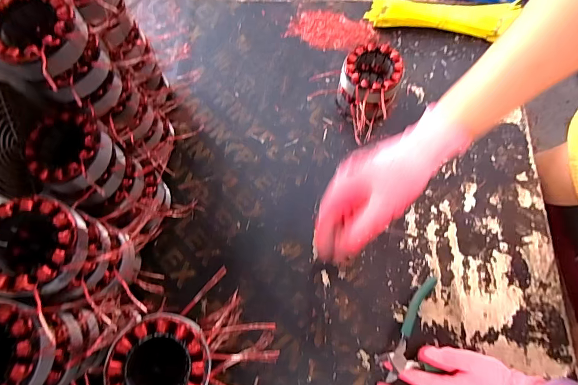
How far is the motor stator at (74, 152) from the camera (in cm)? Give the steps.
Edges: (24, 152), (111, 152)
Actual span ≈ 9.7 cm
Apparent span = 111 - 24 = 87 px
Focal length ≈ 350 px
Depth = focal length * actual span / apparent span = 350 * 9.7 / 87 = 39.0 cm
